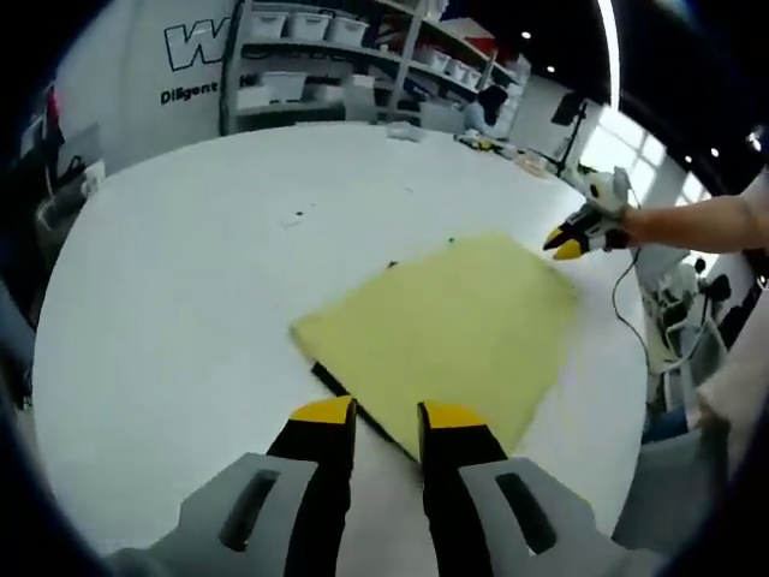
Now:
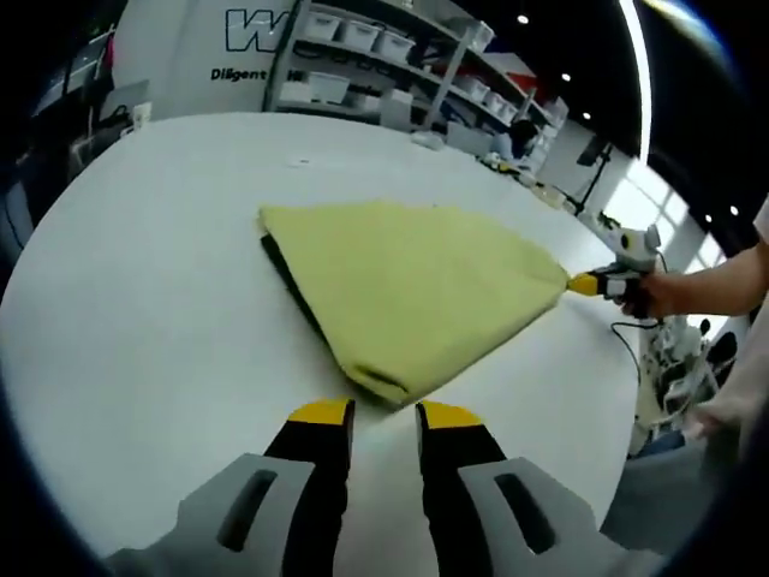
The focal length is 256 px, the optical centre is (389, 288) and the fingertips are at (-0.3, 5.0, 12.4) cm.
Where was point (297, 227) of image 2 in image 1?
[330, 331]
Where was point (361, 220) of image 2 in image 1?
[382, 300]
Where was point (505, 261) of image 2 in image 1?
[510, 274]
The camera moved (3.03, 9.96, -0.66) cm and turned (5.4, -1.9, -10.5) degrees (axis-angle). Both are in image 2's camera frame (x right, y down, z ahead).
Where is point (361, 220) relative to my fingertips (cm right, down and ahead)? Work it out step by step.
In image 1: (382, 300)
Lens distortion: small
Without the rotation = (382, 300) rotated by (-5.4, 1.9, 10.5) degrees = (386, 323)
Shift in y = 323 - 220 = 103 px
Pixels from centre = 323 - 288 = 35 px
Depth = (focal length * move down - pixels from centre * move ahead) / shift = (256 * 9.96 - 35 * (-0.66)) / 103 = (2549.76 - (-23.1)) / 103 = 2572.86 / 103 = 25.0 cm
Right of the camera ~ -2.9 cm
Down from the camera ~ -6.8 cm
From the fingertips = (right, down, depth) - fingertips = (-2.9, -6.8, 25.0) - (-0.3, 5.0, 12.4) = (-2.6, -11.8, 12.6) cm
If I closed now, would that point be between the fingertips? no
